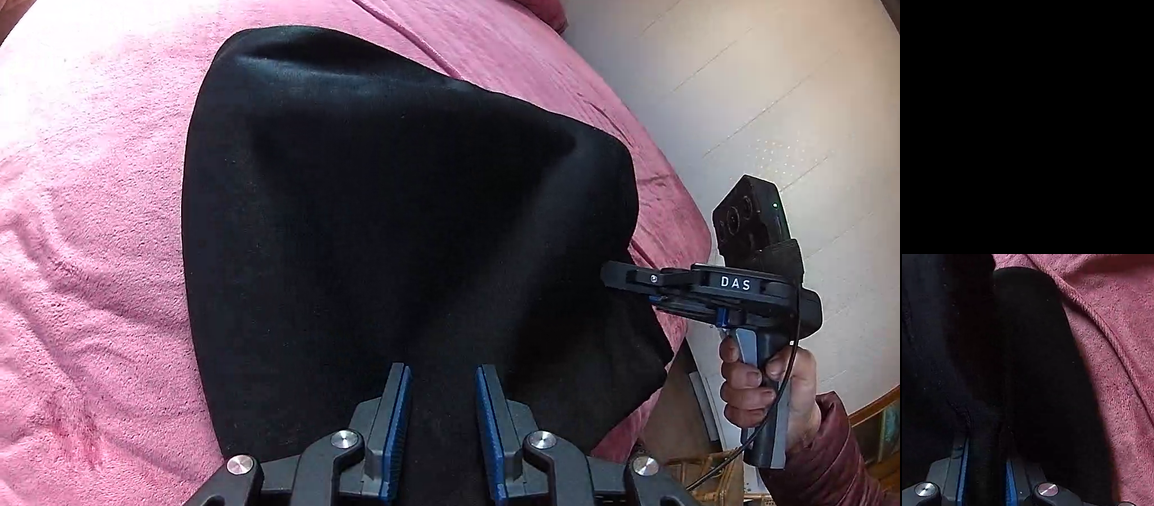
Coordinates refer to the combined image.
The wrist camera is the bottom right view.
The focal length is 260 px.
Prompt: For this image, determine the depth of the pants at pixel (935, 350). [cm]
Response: 10.4

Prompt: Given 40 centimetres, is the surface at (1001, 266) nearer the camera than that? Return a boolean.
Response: True

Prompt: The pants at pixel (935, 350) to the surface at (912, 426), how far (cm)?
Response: 5.1

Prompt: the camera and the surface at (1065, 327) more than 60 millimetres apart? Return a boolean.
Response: True

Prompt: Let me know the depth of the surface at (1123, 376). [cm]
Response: 14.3

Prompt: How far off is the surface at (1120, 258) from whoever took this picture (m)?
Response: 0.154

